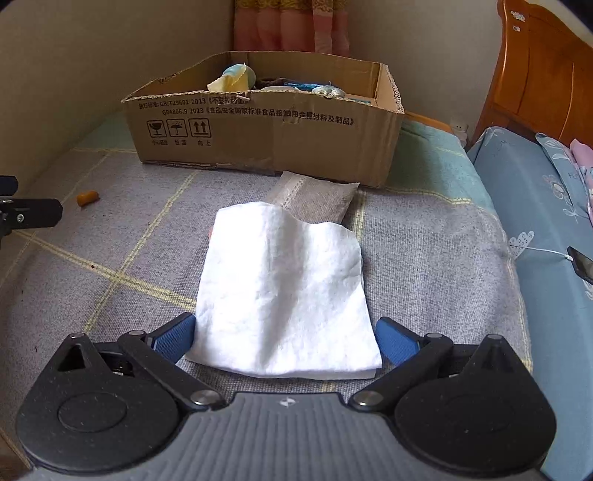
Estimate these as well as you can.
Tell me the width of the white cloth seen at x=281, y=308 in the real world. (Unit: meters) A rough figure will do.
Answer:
approximately 0.09 m
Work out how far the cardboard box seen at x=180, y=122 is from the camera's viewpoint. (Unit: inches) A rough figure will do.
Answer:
approximately 8 in
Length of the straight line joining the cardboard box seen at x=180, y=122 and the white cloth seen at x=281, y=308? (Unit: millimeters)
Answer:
approximately 185 mm
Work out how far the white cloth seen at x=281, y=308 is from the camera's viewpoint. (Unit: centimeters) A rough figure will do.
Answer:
approximately 13 cm
